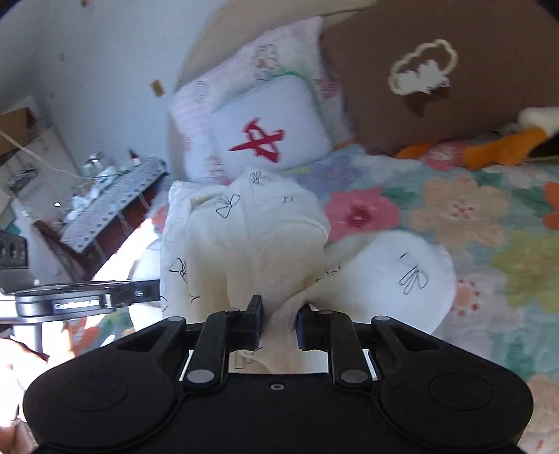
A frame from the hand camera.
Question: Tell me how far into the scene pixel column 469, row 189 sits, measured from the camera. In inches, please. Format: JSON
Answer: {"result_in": 12.9}

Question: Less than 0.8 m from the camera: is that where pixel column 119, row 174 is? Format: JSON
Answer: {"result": false}

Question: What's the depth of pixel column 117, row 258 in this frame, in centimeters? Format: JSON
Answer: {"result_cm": 74.3}

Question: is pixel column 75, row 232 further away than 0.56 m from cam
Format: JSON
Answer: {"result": true}

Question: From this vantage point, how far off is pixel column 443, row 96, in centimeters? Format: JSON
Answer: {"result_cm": 34.2}

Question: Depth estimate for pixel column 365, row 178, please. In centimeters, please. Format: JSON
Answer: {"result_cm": 47.4}

